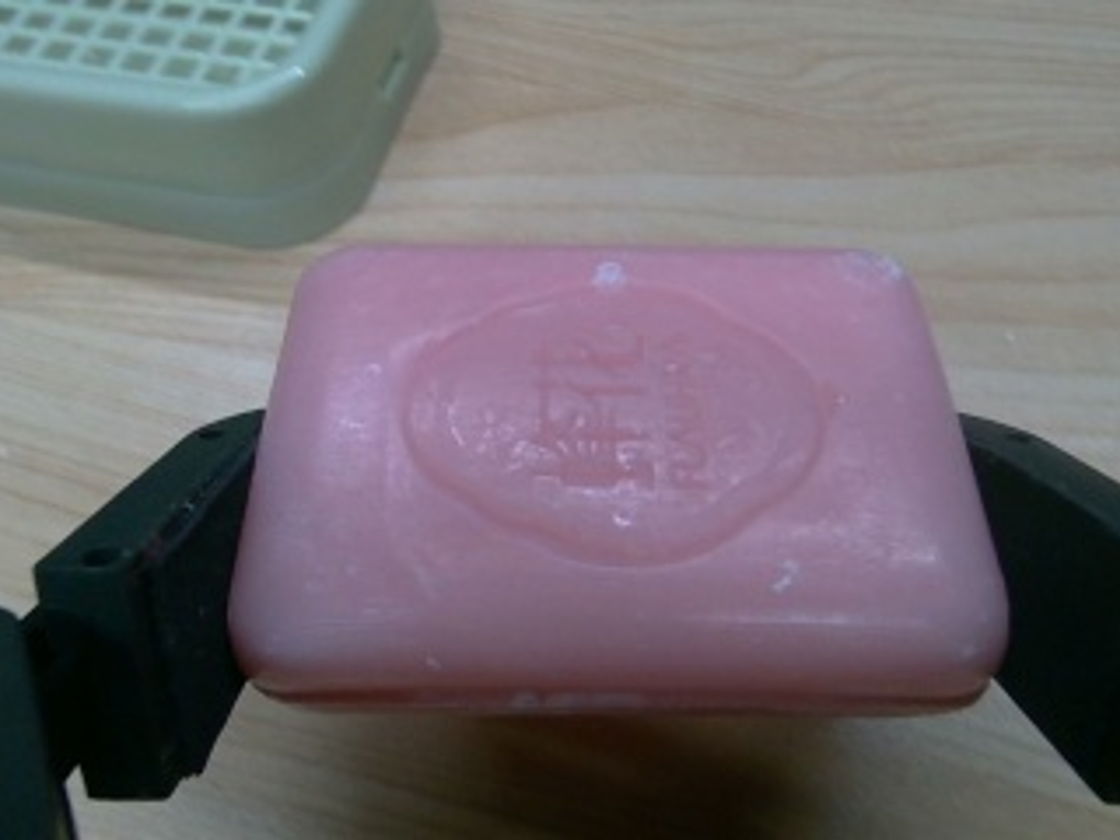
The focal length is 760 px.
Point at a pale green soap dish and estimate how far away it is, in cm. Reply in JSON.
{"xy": [190, 117], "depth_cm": 13.4}
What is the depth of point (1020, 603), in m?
0.076
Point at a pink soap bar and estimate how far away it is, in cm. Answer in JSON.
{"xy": [614, 491], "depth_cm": 7.5}
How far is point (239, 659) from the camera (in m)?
0.073
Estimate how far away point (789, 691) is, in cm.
6.9
